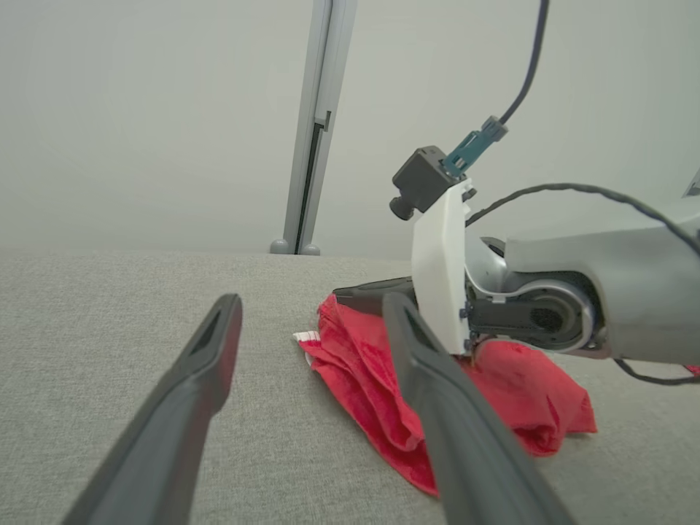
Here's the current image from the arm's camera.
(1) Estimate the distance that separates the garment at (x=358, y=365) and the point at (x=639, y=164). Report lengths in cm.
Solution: roughly 101.8 centimetres
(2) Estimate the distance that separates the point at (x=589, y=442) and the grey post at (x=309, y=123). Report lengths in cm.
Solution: roughly 61.6 centimetres
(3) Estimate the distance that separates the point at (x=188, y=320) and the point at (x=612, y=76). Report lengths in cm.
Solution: roughly 93.4 centimetres
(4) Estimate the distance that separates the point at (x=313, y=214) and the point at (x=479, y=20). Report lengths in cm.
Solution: roughly 45.3 centimetres
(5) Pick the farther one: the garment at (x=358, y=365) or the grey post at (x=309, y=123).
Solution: the grey post
